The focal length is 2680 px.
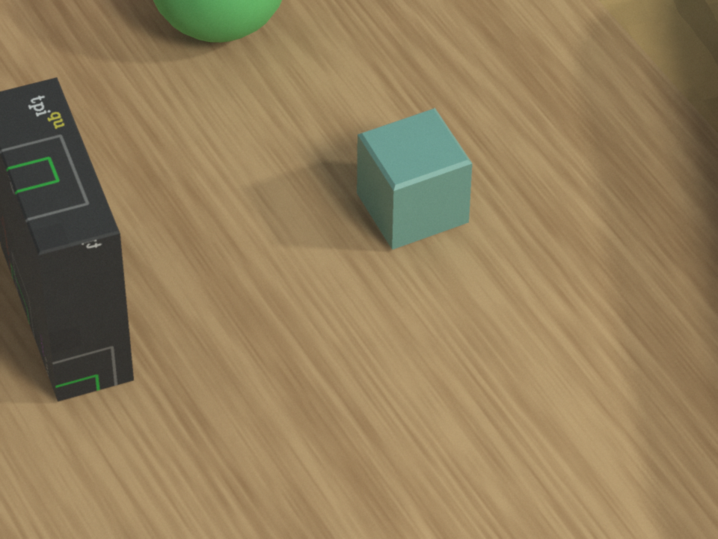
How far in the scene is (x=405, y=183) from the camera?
99.2 centimetres

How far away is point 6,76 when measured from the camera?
1.076 metres

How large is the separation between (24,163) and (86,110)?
134mm

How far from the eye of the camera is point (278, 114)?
1.063 metres

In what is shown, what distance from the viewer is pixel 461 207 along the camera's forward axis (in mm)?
1017

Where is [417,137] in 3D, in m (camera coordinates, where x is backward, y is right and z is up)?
(-1.007, 0.022, 0.050)

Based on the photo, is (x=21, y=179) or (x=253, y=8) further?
(x=253, y=8)

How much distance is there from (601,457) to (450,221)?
118mm

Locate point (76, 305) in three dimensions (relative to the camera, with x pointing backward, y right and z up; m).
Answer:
(-0.933, -0.098, -0.012)

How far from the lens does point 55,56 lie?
1083 millimetres

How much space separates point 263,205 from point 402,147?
6.4 cm

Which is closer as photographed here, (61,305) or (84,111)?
(61,305)

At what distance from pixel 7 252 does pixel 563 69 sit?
240 mm

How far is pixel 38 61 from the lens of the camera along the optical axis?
1.082m

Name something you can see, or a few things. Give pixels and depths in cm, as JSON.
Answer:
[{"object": "block", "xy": [413, 178], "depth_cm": 99.3}]

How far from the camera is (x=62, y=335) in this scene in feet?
3.093

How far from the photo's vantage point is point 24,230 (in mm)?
928
